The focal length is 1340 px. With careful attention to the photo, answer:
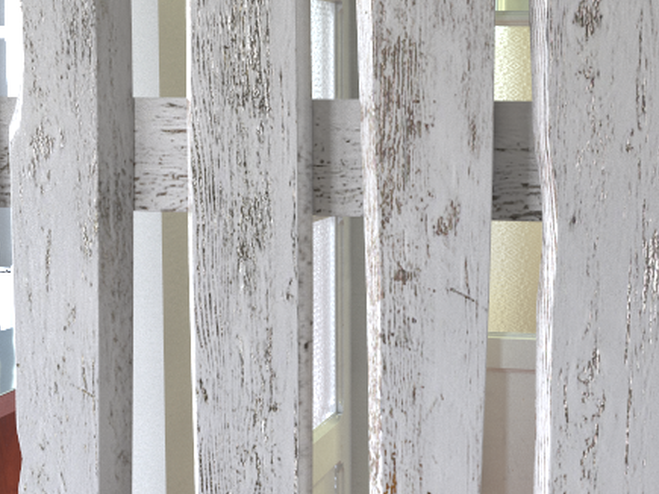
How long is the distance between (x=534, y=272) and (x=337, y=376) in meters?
1.03

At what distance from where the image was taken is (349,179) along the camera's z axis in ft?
4.49

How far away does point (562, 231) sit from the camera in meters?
1.29

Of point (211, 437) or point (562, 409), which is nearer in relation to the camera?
point (562, 409)

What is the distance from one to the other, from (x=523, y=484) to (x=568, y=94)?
103 inches

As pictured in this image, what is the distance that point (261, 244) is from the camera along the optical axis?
138 cm

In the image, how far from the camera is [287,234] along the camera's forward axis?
137 centimetres

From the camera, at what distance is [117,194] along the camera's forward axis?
1433 millimetres

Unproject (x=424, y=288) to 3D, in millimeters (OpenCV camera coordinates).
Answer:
(96, 42, 1339)

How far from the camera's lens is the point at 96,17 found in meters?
1.41

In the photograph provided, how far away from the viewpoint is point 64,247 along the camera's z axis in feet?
4.75

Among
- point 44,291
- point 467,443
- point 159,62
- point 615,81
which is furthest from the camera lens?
point 159,62

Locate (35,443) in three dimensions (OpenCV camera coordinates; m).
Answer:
(-0.31, 0.21, 1.48)

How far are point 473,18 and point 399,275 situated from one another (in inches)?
10.4

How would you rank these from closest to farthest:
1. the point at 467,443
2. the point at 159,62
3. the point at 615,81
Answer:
the point at 615,81
the point at 467,443
the point at 159,62

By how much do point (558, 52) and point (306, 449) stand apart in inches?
19.0

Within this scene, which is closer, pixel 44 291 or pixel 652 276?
pixel 652 276

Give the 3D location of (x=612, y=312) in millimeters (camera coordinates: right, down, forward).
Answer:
(275, 64, 1287)

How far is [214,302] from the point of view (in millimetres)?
1406

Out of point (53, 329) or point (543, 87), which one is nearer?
point (543, 87)

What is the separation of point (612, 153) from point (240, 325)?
0.42 meters

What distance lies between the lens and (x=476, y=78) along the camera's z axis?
130 centimetres

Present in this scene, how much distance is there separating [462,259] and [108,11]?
45 centimetres
